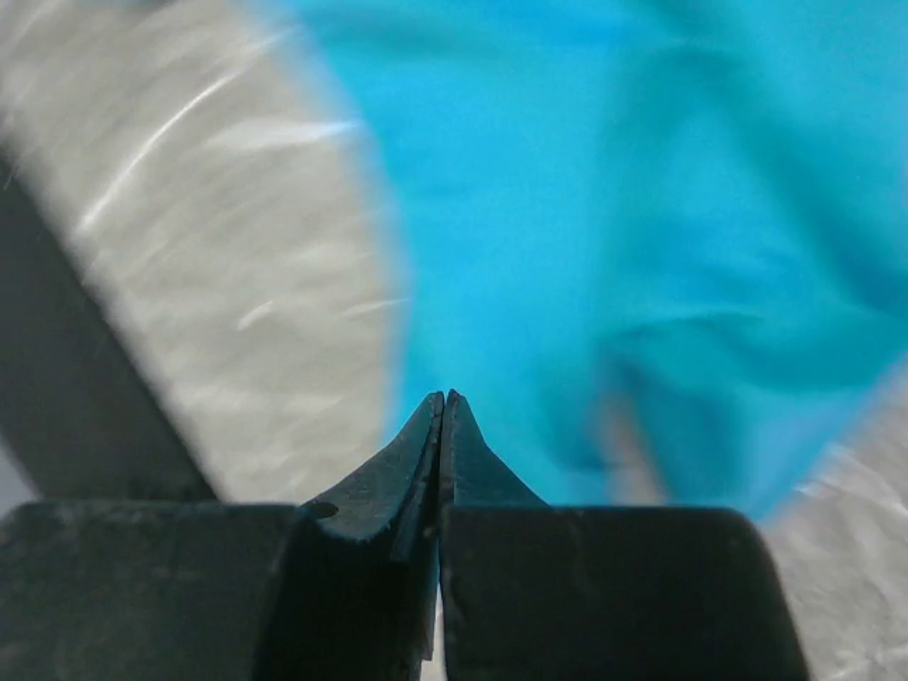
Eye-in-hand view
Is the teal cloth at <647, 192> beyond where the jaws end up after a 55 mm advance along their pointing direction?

yes

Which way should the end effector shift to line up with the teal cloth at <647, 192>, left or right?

right

